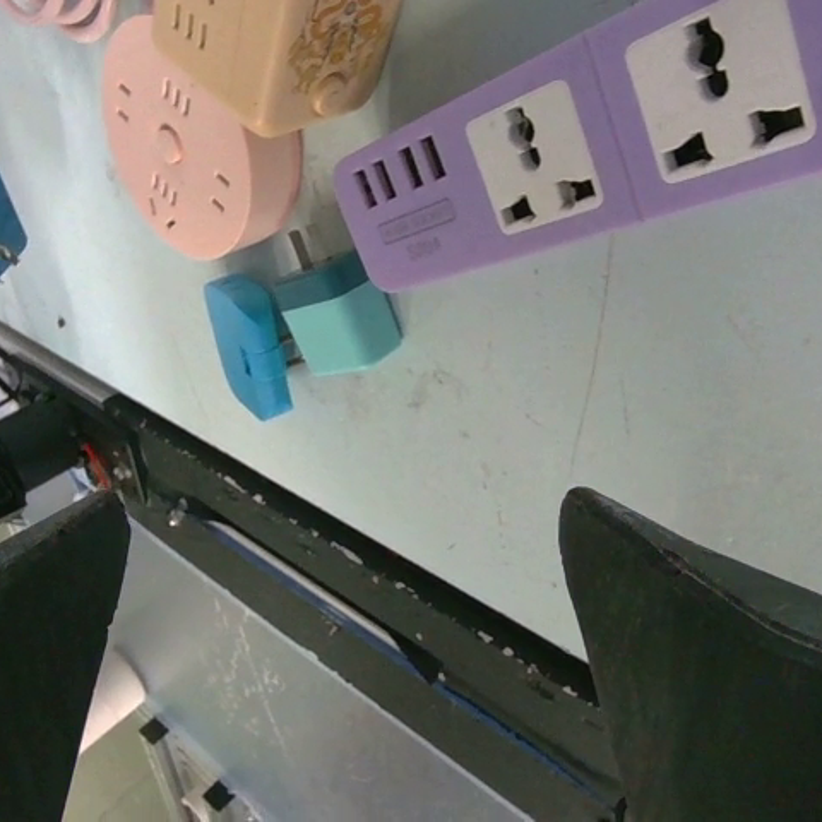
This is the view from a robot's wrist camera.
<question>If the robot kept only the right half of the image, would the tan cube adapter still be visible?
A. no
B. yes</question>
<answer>A</answer>
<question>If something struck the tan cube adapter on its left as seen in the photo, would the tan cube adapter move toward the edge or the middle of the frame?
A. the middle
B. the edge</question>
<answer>A</answer>
